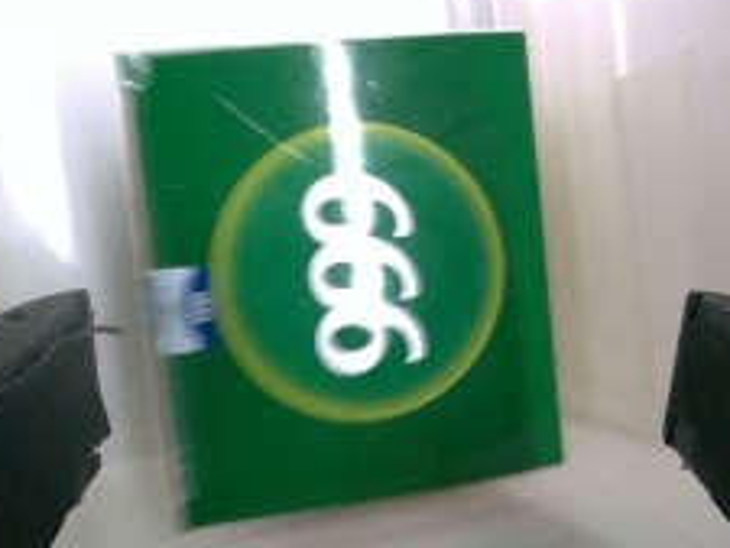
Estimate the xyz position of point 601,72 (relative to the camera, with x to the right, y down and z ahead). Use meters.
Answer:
(0.074, -0.063, 0.226)

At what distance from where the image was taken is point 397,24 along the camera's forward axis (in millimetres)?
211

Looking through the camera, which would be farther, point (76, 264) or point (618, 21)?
point (618, 21)

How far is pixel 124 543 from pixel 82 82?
13.1cm

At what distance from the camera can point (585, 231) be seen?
0.226 m

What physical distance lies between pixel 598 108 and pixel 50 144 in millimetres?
165

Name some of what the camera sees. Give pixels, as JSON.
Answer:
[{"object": "box", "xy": [345, 316]}]

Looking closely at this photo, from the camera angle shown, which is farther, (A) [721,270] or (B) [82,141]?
(A) [721,270]

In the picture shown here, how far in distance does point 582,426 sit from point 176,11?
0.576 ft

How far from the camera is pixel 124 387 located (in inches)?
7.72

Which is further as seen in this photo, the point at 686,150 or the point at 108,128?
the point at 686,150

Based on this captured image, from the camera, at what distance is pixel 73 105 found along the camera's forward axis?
192 mm

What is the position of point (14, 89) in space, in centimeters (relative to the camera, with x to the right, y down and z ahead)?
(-9.6, -5.1, 18.8)

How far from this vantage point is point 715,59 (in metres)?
0.235

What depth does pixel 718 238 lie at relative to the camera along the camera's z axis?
237 millimetres

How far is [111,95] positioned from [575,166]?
14.1cm

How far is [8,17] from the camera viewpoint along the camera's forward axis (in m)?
0.188

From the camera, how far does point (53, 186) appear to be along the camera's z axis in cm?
19.1
